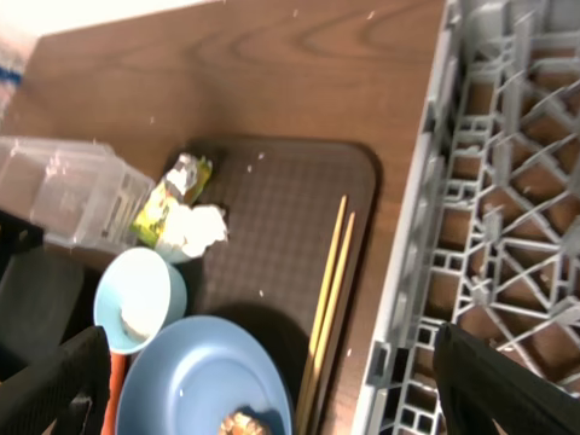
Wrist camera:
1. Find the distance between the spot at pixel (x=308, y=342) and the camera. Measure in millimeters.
389 mm
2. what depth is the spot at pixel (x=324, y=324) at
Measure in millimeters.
384 mm
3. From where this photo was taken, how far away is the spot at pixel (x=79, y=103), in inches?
28.4 in
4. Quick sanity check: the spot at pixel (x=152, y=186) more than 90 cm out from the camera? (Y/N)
N
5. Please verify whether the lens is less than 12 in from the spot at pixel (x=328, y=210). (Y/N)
N
